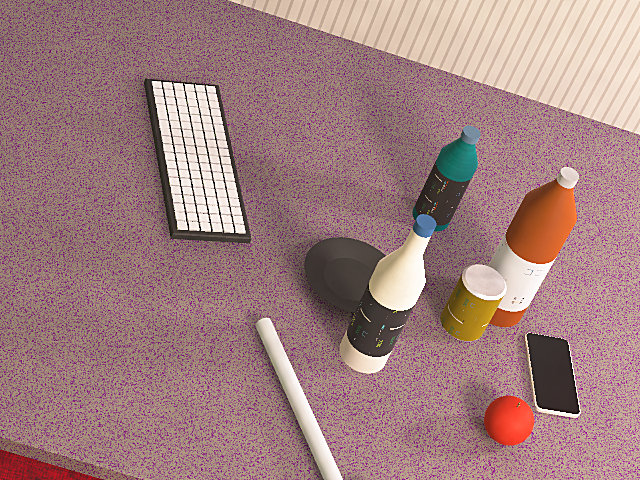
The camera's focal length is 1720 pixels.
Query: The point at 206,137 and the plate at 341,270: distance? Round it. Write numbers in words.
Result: Thirty-three centimetres.
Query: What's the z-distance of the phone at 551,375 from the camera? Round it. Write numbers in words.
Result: Two hundred seventy-two centimetres.
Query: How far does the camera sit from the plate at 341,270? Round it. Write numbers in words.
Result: Two hundred seventy-five centimetres.
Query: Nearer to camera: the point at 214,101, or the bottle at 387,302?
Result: The bottle at 387,302.
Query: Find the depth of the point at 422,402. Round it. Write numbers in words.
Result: Two hundred sixty-one centimetres.
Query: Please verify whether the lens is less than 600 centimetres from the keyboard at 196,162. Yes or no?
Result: Yes.
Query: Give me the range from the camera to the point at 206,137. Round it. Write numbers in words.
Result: Two hundred eighty-five centimetres.
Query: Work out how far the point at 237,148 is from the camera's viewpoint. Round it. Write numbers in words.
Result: Two hundred eighty-eight centimetres.
